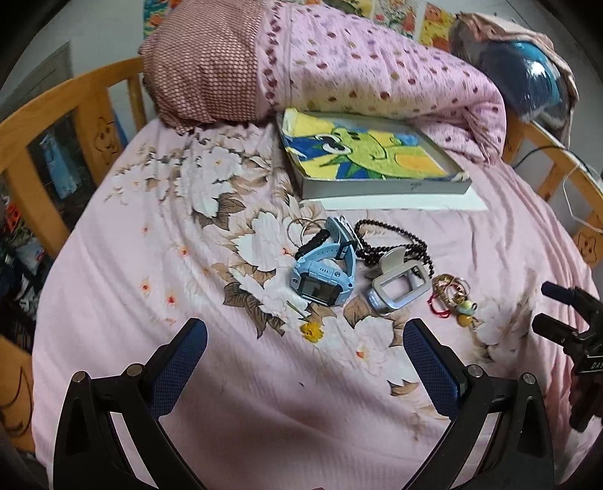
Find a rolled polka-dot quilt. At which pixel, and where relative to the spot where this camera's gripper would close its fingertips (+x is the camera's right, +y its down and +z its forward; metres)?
[377,75], offset (0.148, -0.387, 0.208)

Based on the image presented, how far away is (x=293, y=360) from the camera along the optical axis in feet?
0.565

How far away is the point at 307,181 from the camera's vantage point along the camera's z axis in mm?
284

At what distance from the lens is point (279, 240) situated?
255mm

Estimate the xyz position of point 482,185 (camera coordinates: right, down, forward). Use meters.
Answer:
(0.420, -0.161, 0.403)

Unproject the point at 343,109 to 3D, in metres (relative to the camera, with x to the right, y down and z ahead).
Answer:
(0.090, -0.315, 0.426)

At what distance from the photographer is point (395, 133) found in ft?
1.570

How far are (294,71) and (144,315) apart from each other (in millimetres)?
438

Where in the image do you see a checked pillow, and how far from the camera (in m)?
(203,71), 0.305 m

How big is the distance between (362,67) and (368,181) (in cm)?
26.4

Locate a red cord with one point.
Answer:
(443, 314)

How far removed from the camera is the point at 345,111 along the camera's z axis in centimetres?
43.7

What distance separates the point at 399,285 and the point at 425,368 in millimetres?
160

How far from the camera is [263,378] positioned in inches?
6.30

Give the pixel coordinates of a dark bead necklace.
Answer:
(391, 241)

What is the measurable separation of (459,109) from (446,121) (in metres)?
0.062

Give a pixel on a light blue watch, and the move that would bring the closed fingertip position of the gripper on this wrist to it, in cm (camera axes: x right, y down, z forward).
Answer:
(324, 276), offset (1.9, -1.6, 6.2)

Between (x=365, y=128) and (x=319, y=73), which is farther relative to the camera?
(x=365, y=128)

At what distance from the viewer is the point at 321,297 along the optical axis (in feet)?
0.682

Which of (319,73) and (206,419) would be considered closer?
(206,419)

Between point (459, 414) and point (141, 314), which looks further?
point (141, 314)

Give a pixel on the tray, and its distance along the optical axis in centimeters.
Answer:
(377, 186), 31.1 centimeters

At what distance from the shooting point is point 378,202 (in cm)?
31.9
